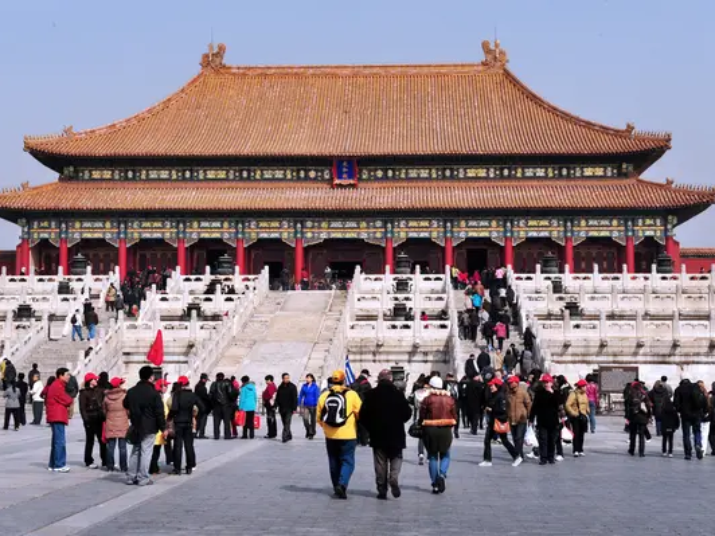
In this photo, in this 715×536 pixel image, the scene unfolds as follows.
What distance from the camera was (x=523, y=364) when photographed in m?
31.4

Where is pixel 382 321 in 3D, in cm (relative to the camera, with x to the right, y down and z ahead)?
(66, 142, 3481)

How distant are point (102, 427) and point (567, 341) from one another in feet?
60.1

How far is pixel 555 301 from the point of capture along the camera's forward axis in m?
38.5

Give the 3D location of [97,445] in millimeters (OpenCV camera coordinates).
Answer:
(-4341, 2961, 21944)

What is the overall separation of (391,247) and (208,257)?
865cm

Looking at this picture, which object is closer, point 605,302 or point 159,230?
point 605,302

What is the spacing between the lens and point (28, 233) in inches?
2317

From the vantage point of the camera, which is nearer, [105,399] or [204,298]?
[105,399]

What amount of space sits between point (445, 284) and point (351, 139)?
71.9 feet

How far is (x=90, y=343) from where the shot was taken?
35.0m

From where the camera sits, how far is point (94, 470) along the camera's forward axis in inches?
690

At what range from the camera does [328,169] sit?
200 feet

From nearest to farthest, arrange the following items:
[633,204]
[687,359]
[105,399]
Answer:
[105,399] < [687,359] < [633,204]

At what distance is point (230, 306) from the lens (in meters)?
39.1

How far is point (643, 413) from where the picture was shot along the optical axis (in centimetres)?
2060

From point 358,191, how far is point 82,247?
12914 millimetres

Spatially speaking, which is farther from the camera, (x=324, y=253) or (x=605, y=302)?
(x=324, y=253)

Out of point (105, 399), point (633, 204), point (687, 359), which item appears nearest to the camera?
point (105, 399)

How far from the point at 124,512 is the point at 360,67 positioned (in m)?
56.2

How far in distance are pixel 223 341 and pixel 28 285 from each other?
38.1 feet

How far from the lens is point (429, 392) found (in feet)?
52.6

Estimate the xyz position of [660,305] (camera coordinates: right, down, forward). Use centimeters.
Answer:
(878, 109, 3814)
